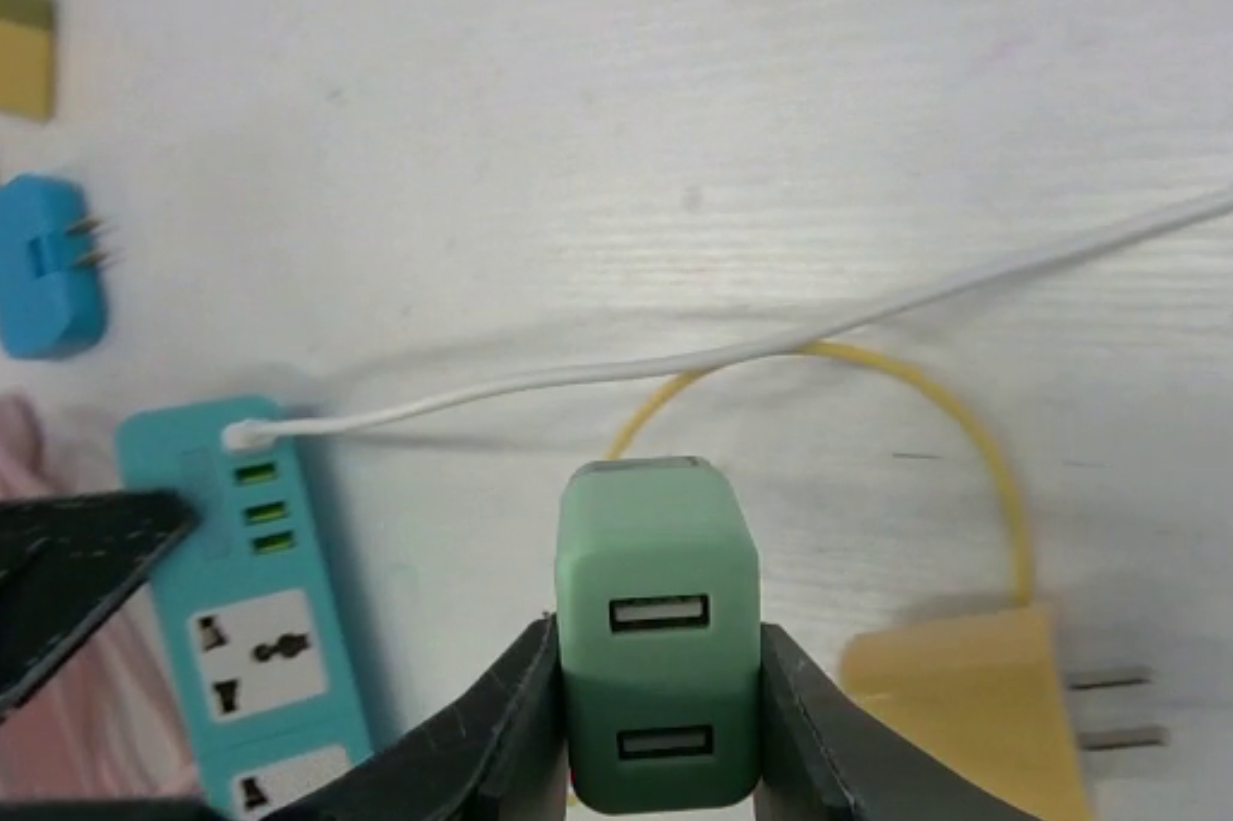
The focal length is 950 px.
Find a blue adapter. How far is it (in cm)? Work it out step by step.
Pixel: (41, 260)
Endpoints: (24, 174), (55, 358)
Span in pixels = sqrt((55 - 24)^2 + (358 - 174)^2) = 187 px
True span: about 6.9 cm
Depth = focal length * true span / span in pixels = 950 * 6.9 / 187 = 35.1 cm
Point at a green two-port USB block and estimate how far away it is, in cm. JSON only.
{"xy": [656, 642], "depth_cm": 12.3}
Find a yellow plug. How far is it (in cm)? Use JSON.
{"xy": [975, 711], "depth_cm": 18.0}
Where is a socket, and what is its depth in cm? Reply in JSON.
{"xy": [260, 615], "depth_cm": 28.0}
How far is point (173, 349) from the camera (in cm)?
34.4
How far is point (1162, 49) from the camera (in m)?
0.17
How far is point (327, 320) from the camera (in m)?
0.30
